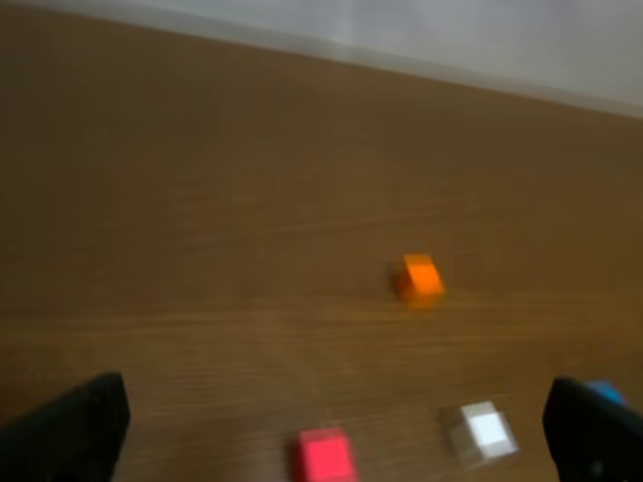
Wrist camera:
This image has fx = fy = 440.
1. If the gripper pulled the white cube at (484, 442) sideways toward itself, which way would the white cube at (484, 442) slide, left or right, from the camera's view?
Left
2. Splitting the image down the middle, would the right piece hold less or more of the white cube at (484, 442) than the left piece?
More
